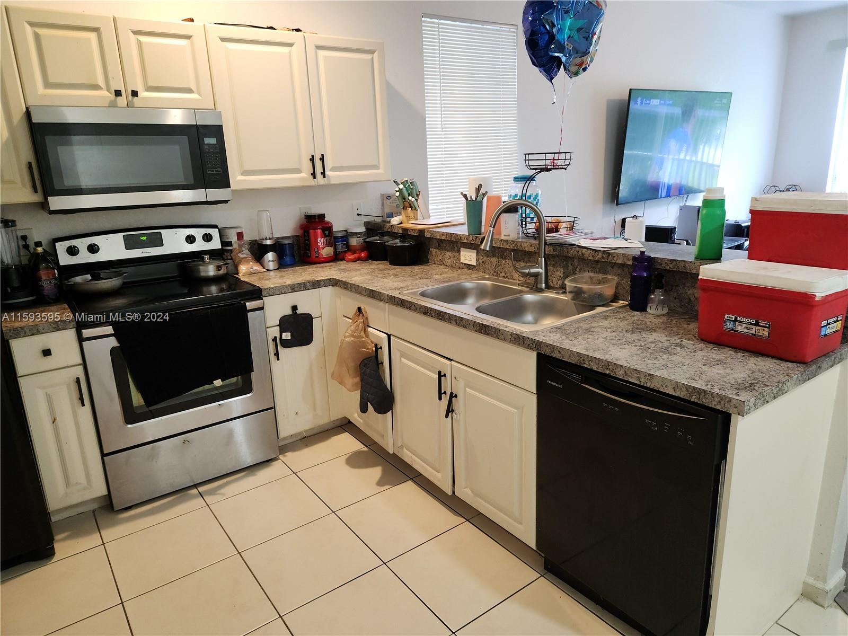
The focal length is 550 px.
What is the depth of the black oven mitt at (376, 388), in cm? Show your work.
Edge pixels: (376, 354), (376, 413)
Actual size: about 26.6 cm
Apparent size = 413 - 354 = 59 px
Depth = focal length * actual size / apparent size = 550 * 26.6 / 59 = 248.0 cm
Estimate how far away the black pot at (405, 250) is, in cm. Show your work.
Edge pixels: (386, 252), (420, 252)
Actual size: about 18.5 cm
Apparent size = 420 - 386 = 34 px
Depth = focal length * actual size / apparent size = 550 * 18.5 / 34 = 299.3 cm
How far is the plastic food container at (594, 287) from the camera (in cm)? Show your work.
Edge pixels: (565, 286), (615, 292)
Actual size: about 19.2 cm
Apparent size = sqrt((615 - 565)^2 + (292 - 286)^2) = 50 px
Depth = focal length * actual size / apparent size = 550 * 19.2 / 50 = 211.2 cm
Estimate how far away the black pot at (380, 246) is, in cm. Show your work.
Edge pixels: (365, 239), (392, 239)
Actual size: about 15.8 cm
Apparent size = 392 - 365 = 27 px
Depth = focal length * actual size / apparent size = 550 * 15.8 / 27 = 321.9 cm
